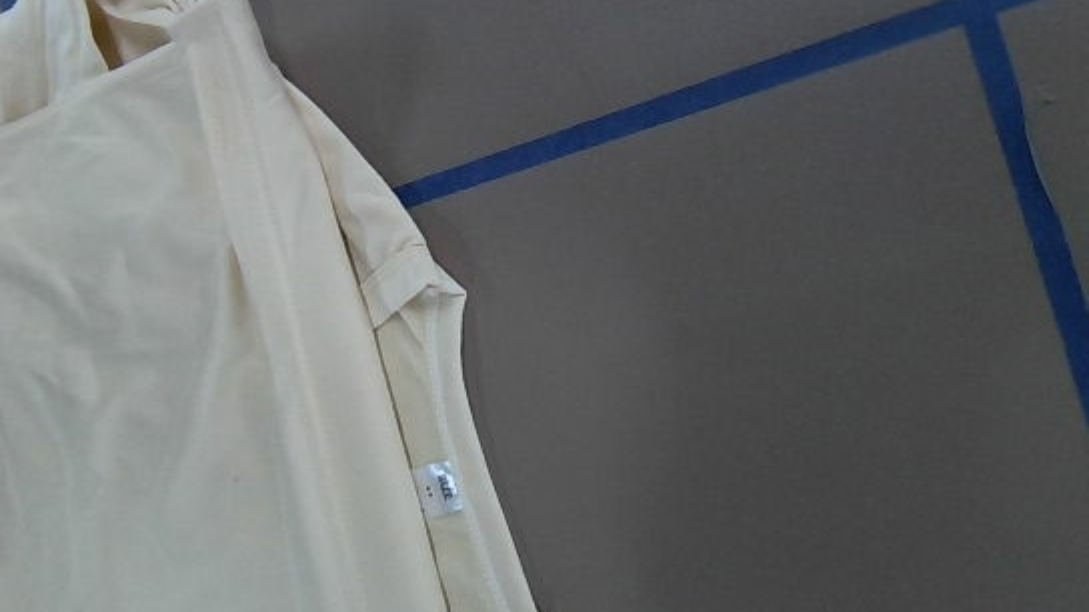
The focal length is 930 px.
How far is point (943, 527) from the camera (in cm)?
30.7
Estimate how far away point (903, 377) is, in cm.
31.1
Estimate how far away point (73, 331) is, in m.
0.426
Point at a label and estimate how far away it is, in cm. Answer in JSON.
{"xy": [435, 479], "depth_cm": 36.9}
